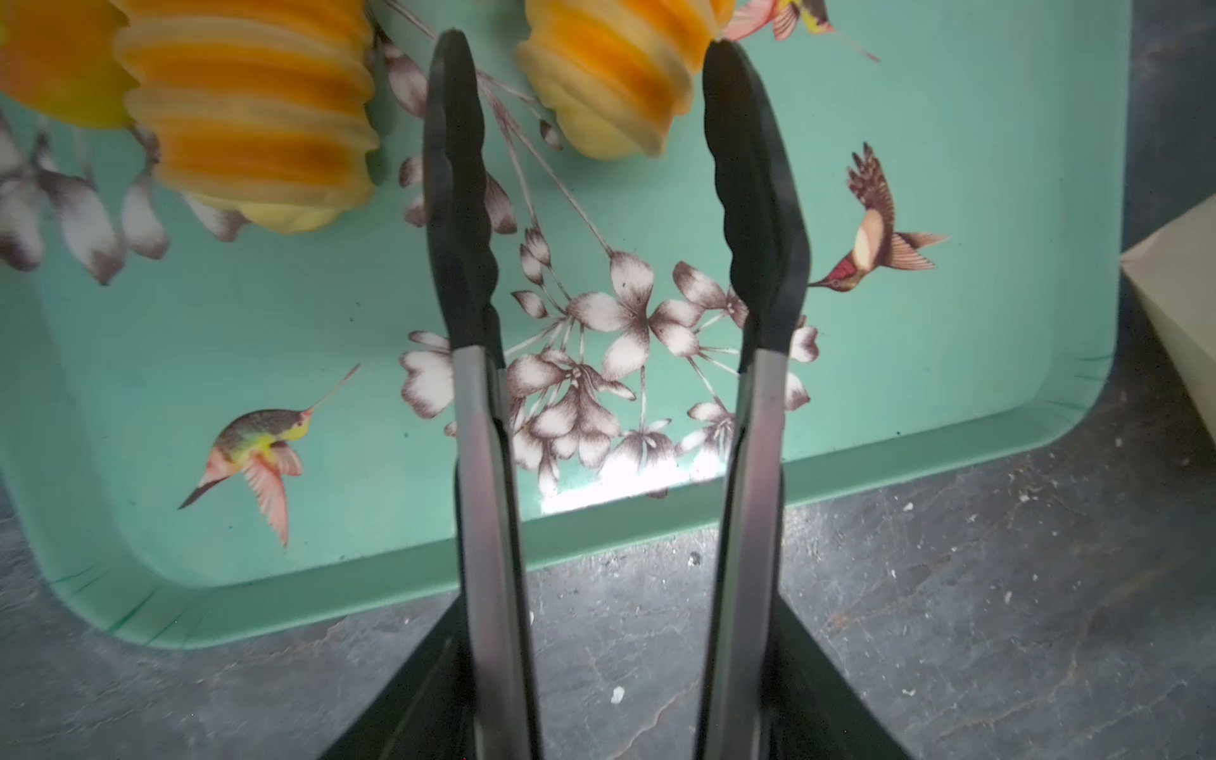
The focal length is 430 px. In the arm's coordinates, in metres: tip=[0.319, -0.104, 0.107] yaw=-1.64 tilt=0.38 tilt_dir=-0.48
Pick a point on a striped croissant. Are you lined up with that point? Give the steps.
Striped croissant: pixel (610, 59)
Where the gripper would land: (577, 467)
Gap right in the image ≈ 0.008 m
Gap up in the image ≈ 0.134 m
Image right, in the arm's axes = (cos(yaw), sin(yaw)) = (cos(-1.64), sin(-1.64)) = (-0.069, -0.998)
Image up, in the arm's axes = (-sin(yaw), cos(yaw)) = (0.998, -0.069)
Move = gap right × image right + gap up × image up = 0.008 × (-0.069, -0.998) + 0.134 × (0.998, -0.069) = (0.133, -0.017) m
New position = tip + move = (0.319, -0.104) + (0.133, -0.017) = (0.452, -0.121) m
Length of the move = √(0.133² + (-0.017)²) = 0.134 m
Lined up (within 0.02 m)? 0.134 ≥ 0.02, so no
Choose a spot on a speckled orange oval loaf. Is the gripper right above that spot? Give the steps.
Speckled orange oval loaf: pixel (255, 88)
Where the gripper would land: (577, 467)
Gap right in the image ≈ -0.090 m
Gap up in the image ≈ 0.119 m
Image right, in the arm's axes = (cos(yaw), sin(yaw)) = (cos(-1.64), sin(-1.64)) = (-0.069, -0.998)
Image up, in the arm's axes = (-sin(yaw), cos(yaw)) = (0.998, -0.069)
Move = gap right × image right + gap up × image up = -0.090 × (-0.069, -0.998) + 0.119 × (0.998, -0.069) = (0.125, 0.082) m
New position = tip + move = (0.319, -0.104) + (0.125, 0.082) = (0.444, -0.022) m
Length of the move = √(0.125² + 0.082²) = 0.149 m
Lined up (within 0.02 m)? 0.149 ≥ 0.02, so no
